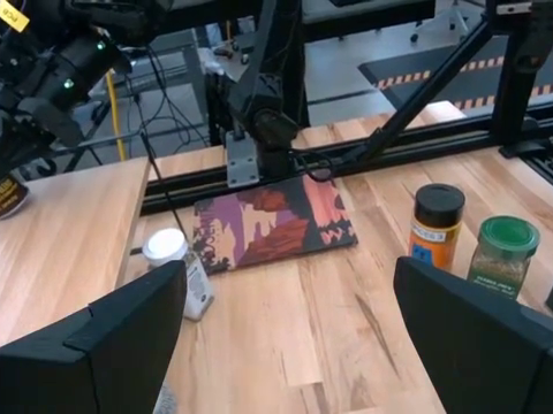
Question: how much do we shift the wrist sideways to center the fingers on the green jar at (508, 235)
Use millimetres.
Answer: right: 197 millimetres

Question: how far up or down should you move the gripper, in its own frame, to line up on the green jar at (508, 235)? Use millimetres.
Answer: down: 71 millimetres

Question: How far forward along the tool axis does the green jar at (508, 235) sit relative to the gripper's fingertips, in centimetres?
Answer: 19.2 centimetres

